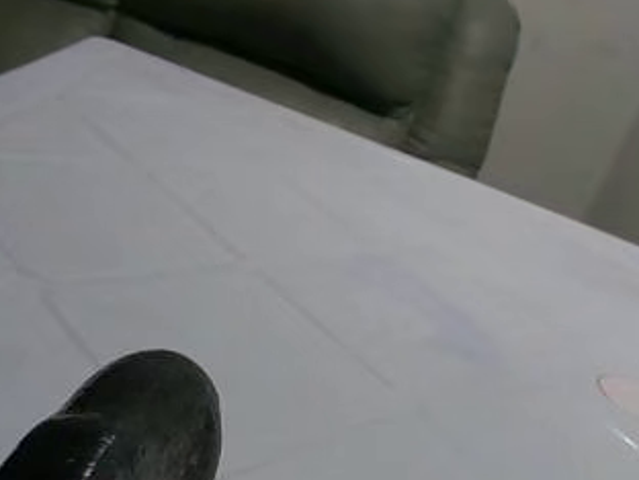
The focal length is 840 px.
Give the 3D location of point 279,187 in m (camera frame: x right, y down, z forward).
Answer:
(-0.024, -0.033, 0.541)

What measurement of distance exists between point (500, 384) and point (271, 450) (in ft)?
0.501

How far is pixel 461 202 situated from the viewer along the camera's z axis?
712mm

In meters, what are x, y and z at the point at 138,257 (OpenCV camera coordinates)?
(-0.076, 0.008, 0.366)

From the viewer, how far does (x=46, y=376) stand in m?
0.261

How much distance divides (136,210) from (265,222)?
7.9cm

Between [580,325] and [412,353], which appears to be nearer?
[412,353]

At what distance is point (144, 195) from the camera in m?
0.438

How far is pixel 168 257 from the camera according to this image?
378 mm

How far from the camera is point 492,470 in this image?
0.992 feet

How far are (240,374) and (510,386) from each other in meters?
0.144

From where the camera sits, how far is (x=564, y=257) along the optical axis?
0.668m

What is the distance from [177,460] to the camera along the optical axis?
0.087 m

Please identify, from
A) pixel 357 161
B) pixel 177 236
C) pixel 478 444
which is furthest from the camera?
pixel 357 161

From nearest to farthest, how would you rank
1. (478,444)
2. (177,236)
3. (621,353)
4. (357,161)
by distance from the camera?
(478,444), (177,236), (621,353), (357,161)

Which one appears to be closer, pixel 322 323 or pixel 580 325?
pixel 322 323

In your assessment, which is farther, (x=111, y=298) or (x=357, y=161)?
(x=357, y=161)

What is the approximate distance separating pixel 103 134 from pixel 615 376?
0.325 meters

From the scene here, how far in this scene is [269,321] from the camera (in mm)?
355

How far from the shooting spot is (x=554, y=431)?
35.3 cm

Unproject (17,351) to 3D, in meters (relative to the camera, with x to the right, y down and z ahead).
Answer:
(-0.093, 0.035, 0.268)

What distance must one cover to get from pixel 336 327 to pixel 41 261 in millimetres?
124

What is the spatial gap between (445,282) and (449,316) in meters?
0.056
